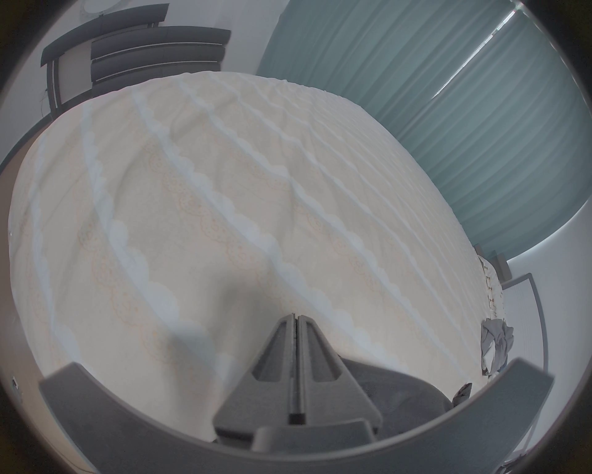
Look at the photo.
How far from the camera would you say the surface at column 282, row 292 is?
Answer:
11.2 centimeters
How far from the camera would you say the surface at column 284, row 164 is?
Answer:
18.0 centimeters
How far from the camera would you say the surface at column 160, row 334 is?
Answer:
6.6 centimeters
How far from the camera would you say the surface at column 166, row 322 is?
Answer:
7.0 centimeters
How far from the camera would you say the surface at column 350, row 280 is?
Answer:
14.5 centimeters
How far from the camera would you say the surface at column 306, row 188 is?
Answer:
17.5 centimeters
